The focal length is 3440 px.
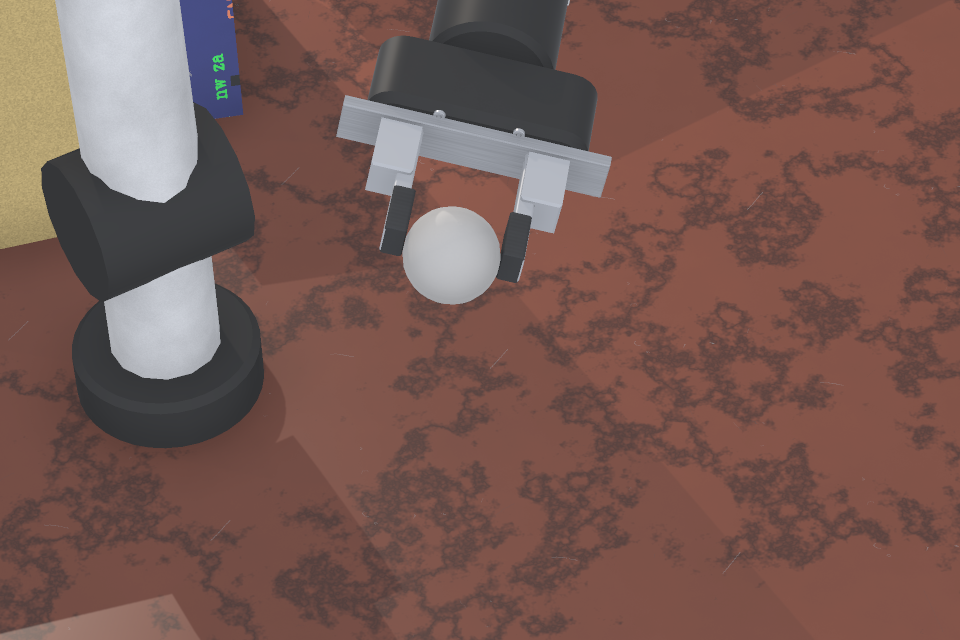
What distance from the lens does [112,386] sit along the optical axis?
71.52 inches

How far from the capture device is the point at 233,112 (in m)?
2.006

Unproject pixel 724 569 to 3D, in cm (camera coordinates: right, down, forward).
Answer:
(12.5, 12.8, 176.7)

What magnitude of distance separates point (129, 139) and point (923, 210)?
491 millimetres

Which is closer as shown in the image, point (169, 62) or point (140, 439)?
point (169, 62)

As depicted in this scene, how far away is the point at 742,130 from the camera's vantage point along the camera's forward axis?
6.533 feet

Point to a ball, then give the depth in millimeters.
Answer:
(451, 255), 1378 millimeters

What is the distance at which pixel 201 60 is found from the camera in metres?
1.973

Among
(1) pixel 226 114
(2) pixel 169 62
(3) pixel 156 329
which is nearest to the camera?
(2) pixel 169 62

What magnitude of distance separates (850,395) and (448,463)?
8.66 inches

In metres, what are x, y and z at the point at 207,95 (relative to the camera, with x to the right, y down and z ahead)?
(-0.158, -0.130, 1.993)

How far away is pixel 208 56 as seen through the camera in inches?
77.63

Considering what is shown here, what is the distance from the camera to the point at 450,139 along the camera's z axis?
1433 millimetres

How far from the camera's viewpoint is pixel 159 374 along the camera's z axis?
1.817m

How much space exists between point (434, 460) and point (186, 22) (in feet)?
1.014

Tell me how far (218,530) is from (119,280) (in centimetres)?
14.9

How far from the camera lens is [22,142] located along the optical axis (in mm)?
1887

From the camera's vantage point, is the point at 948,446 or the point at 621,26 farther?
the point at 621,26
